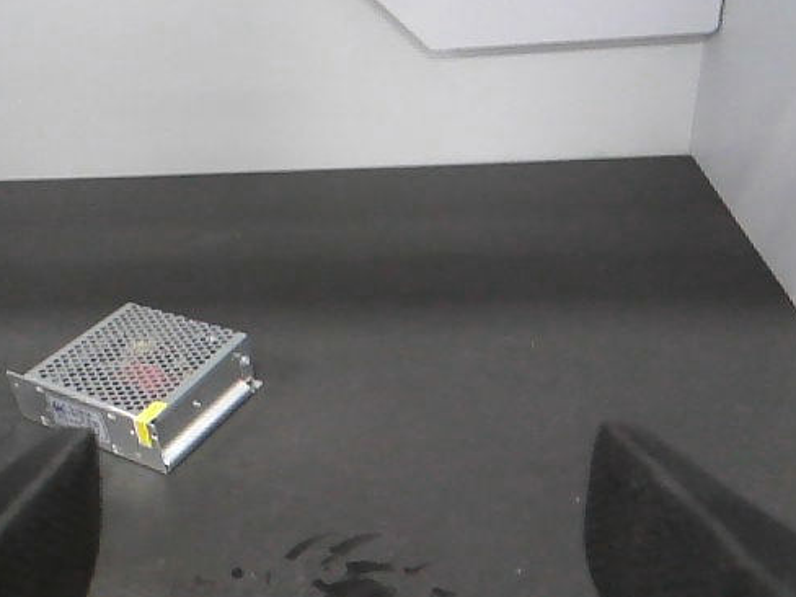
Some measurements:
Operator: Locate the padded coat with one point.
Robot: Padded coat not found.
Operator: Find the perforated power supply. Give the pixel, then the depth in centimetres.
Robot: (137, 382), 51 centimetres
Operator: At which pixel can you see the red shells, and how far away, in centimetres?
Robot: No red shells in this image.
